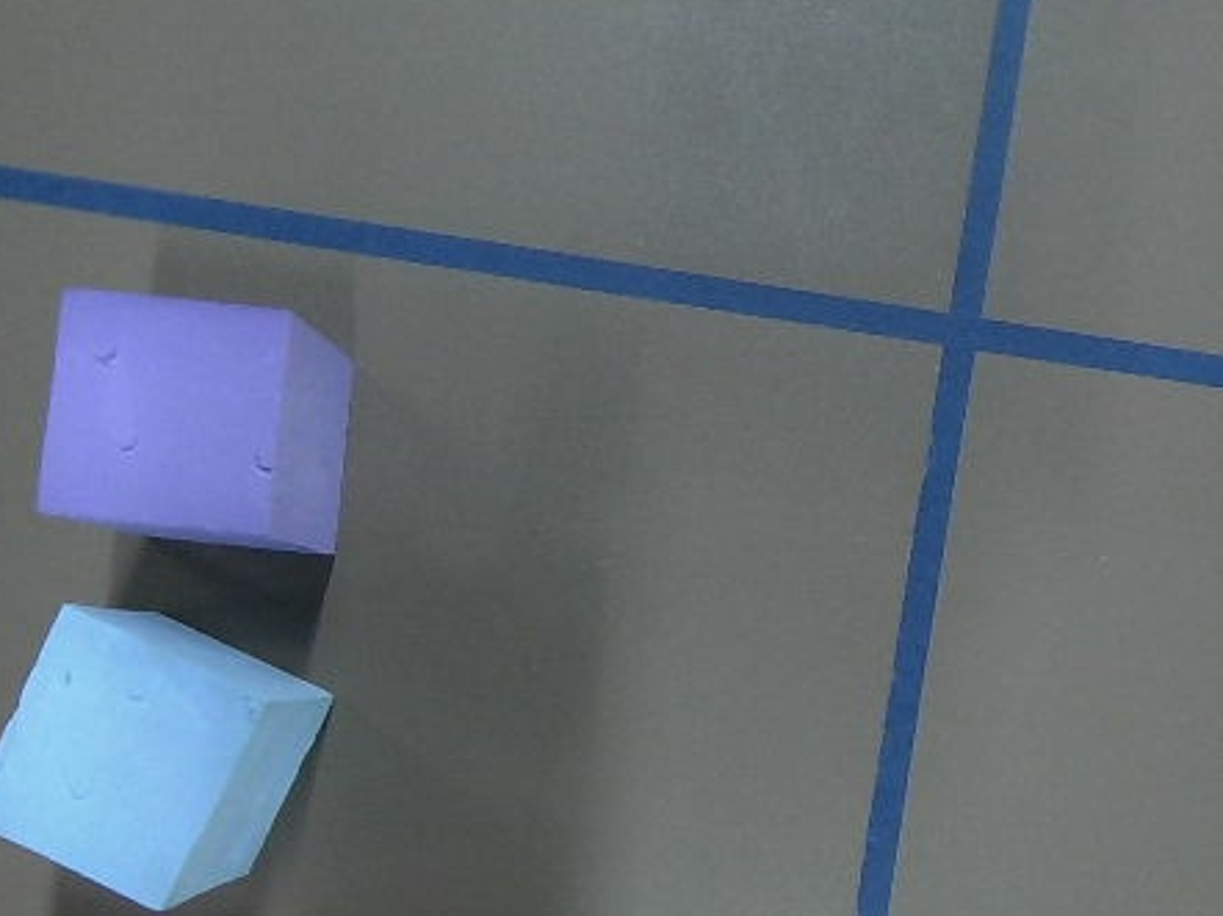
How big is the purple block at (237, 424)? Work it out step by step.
Physical span ≈ 8.0 cm
Edges: (51, 404), (345, 436)
Span in the image = √((345 − 51)² + (436 − 404)²) = 296 px
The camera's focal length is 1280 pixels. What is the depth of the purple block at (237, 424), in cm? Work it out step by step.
Distance = focal length × physical span ÷ span in the image = 1280 × 8.0 ÷ 296 = 34.6 cm
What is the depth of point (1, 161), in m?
0.397
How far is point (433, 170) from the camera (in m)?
0.397
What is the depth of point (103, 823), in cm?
33.2
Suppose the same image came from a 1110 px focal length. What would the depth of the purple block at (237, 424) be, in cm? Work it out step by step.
Distance = focal length × physical span ÷ span in the image = 1110 × 8.0 ÷ 296 = 30.0 cm
